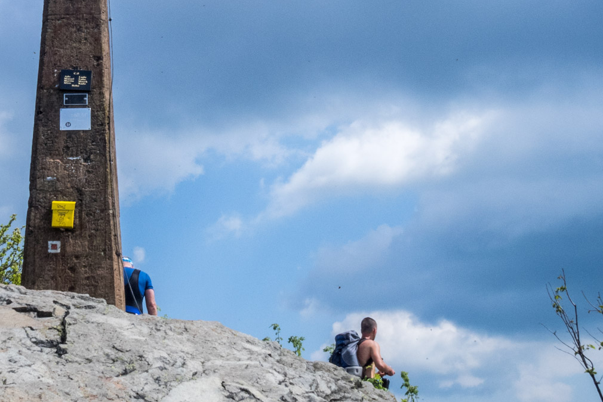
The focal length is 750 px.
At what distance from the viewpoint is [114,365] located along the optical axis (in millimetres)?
4786

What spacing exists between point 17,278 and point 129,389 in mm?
9192

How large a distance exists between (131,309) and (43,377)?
103 inches

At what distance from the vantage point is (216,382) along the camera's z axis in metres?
5.01

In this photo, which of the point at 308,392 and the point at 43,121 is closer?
the point at 308,392

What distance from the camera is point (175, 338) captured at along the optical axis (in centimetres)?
554

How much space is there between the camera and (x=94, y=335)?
508cm

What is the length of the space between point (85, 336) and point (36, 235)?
192cm

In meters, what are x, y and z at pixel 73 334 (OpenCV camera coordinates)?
(-1.54, 0.90, 4.99)

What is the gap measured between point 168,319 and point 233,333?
0.53 meters

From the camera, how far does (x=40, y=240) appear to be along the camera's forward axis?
21.6 ft

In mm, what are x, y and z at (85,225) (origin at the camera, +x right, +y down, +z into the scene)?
(-1963, 222, 6665)

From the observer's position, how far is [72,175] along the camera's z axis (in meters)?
6.76

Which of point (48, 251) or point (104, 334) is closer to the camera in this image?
point (104, 334)

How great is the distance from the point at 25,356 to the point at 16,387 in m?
0.41

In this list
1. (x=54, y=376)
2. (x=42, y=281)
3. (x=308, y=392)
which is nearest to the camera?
(x=54, y=376)

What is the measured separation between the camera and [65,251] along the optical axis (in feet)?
21.6

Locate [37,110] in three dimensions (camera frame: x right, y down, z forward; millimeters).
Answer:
(-2518, -864, 6877)

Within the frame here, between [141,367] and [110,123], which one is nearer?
[141,367]

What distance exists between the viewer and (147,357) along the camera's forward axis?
5008mm

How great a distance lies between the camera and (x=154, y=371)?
4.86 m

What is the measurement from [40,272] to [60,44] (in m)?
2.24

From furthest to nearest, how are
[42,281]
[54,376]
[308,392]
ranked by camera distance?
[42,281] > [308,392] > [54,376]
